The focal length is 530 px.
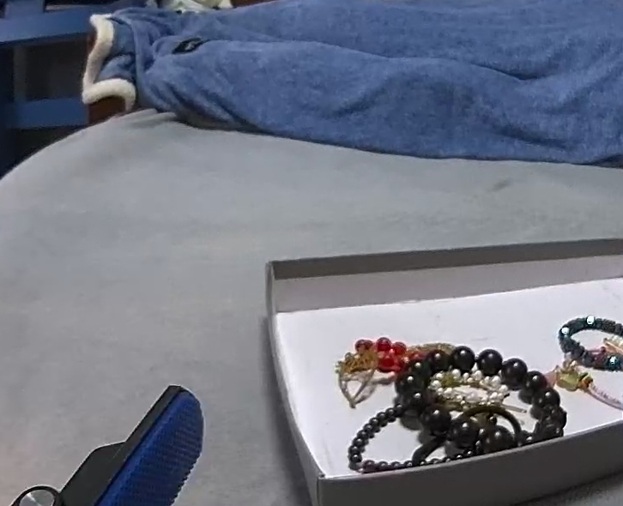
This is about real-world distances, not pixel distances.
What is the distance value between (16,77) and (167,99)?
1.181 metres

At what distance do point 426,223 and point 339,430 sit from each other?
331mm

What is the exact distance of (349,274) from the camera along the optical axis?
1.136ft

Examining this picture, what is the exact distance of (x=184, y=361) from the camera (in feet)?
0.966

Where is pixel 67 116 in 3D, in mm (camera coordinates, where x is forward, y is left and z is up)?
(1656, 864, 455)

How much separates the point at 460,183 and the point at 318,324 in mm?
434

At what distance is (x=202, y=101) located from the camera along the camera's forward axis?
0.985 meters

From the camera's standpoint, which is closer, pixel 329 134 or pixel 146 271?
pixel 146 271

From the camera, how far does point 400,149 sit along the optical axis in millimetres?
977

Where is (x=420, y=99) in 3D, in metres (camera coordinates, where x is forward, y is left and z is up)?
(0.973, -0.203, 0.296)

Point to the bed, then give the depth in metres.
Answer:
(73, 327), 0.318 metres

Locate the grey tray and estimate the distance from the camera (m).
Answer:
(553, 481), 0.182 m

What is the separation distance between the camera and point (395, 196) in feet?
2.022

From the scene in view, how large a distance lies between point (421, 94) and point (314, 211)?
1.731ft

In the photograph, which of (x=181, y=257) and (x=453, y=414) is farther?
(x=181, y=257)

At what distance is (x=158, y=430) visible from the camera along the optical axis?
0.098m

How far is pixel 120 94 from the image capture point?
95.0 centimetres

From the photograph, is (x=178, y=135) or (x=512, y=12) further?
(x=512, y=12)

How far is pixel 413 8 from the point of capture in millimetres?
1172
